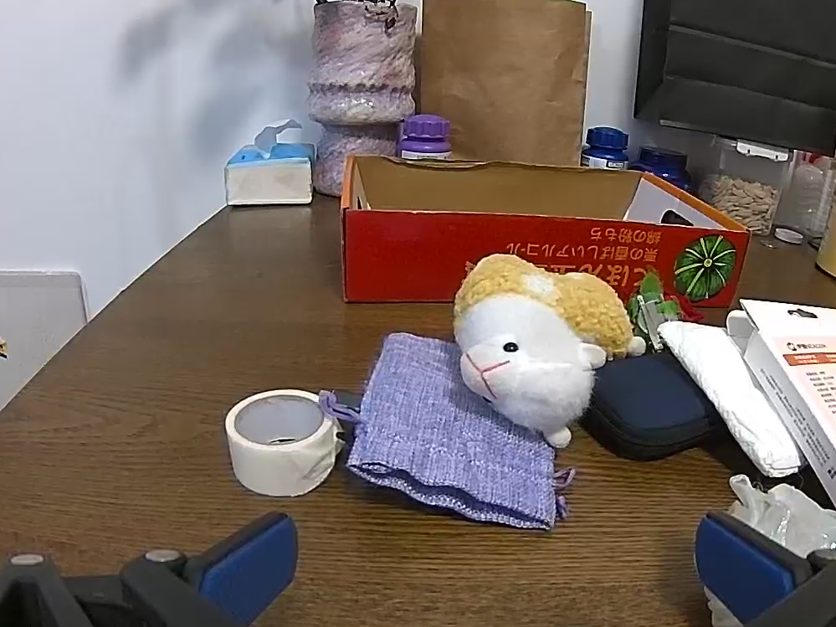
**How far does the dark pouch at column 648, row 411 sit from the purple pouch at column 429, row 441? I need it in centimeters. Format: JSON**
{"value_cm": 11.4}

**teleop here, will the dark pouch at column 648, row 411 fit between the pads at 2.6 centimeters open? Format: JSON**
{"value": false}

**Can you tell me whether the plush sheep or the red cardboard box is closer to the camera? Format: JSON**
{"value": "plush sheep"}

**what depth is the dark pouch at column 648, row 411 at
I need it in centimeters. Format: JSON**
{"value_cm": 30.9}

